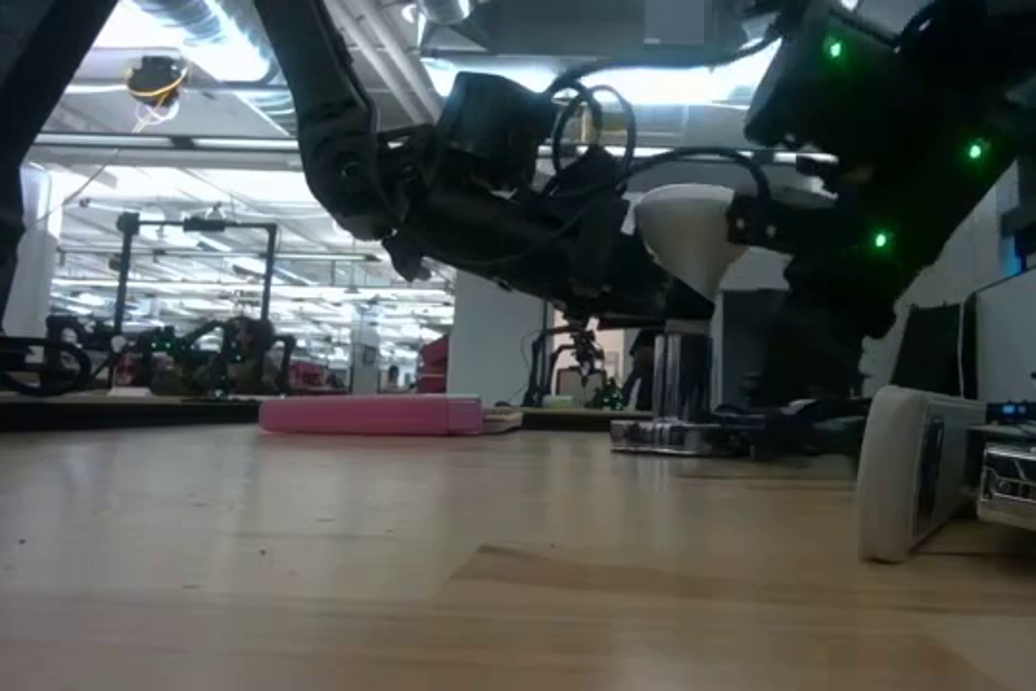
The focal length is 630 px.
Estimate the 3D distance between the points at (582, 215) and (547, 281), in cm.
7.9
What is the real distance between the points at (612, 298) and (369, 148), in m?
0.18
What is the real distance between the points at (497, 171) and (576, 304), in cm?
11.6
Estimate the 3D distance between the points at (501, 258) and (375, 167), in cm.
9.6
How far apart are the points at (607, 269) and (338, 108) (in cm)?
20.2
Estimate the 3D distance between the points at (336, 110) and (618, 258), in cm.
20.4
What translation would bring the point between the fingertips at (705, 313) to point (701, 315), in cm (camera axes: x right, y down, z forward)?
-0.6, 0.2, -2.1
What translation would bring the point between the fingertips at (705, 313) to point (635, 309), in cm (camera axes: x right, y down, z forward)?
-5.0, -0.1, -3.7
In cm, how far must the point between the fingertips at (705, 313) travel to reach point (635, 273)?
6.2
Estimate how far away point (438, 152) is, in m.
0.43
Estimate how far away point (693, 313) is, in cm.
41.4
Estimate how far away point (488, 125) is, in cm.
41.8
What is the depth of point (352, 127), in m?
0.40
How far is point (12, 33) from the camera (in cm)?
38.0
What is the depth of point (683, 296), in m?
0.41
